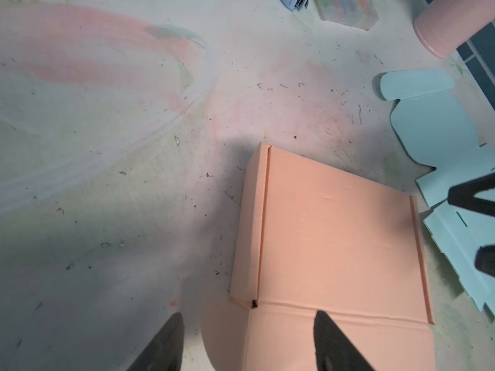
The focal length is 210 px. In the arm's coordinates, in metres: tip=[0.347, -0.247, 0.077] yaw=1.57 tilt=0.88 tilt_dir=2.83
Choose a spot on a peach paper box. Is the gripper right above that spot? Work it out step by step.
Peach paper box: at (330, 249)
Where the gripper would land: (211, 307)
Gap right in the image ≈ 0.073 m
Gap up in the image ≈ 0.035 m
Image right, in the arm's axes = (cos(yaw), sin(yaw)) = (cos(1.57), sin(1.57)) = (0.001, 1.000)
Image up, in the arm's axes = (-sin(yaw), cos(yaw)) = (-1.000, 0.001)
Move = gap right × image right + gap up × image up = 0.073 × (0.001, 1.000) + 0.035 × (-1.000, 0.001) = (-0.035, 0.073) m
Target = tip + move = (0.347, -0.247) + (-0.035, 0.073) = (0.312, -0.174) m
Distance to move = √((-0.035)² + 0.073²) = 0.081 m
Lined up (within 0.02 m)? 0.081 ≥ 0.02, so no
